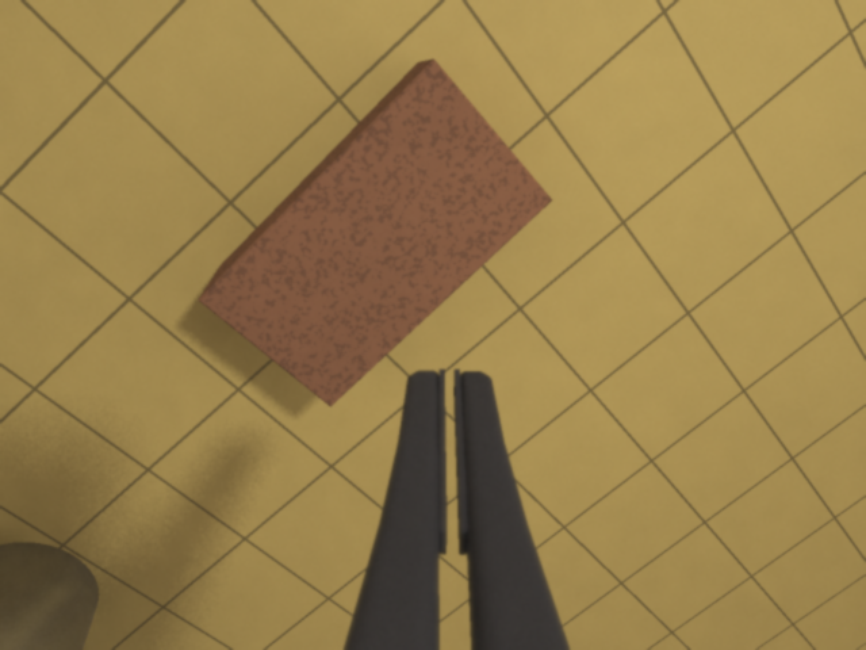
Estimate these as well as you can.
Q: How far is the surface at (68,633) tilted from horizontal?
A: 86 deg
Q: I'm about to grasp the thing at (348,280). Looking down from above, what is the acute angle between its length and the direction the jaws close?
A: 44 deg
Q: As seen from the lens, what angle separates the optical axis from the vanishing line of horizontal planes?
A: 67 deg
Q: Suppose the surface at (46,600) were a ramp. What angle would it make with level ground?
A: 86 deg
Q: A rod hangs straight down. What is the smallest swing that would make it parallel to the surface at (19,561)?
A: 6 deg
